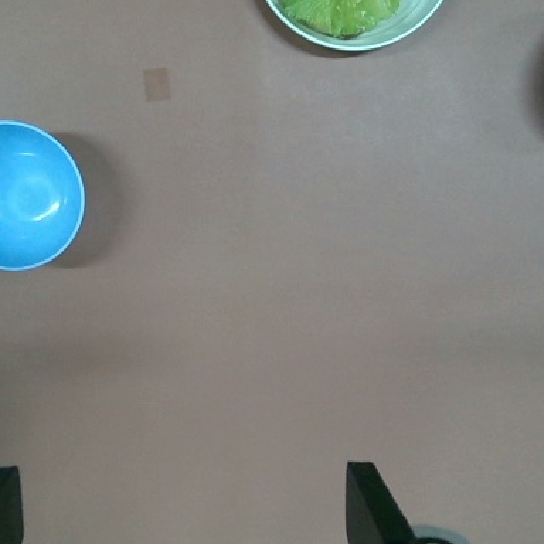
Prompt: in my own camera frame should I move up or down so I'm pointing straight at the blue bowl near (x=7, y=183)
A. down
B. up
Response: B.

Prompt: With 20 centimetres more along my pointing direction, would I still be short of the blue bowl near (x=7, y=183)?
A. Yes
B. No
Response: A.

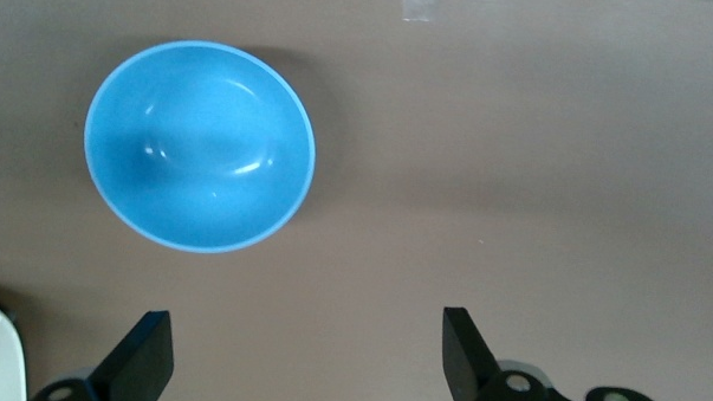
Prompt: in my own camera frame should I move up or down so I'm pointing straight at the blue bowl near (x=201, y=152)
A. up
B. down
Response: A.

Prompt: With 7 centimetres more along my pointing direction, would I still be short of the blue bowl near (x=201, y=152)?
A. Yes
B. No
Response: A.

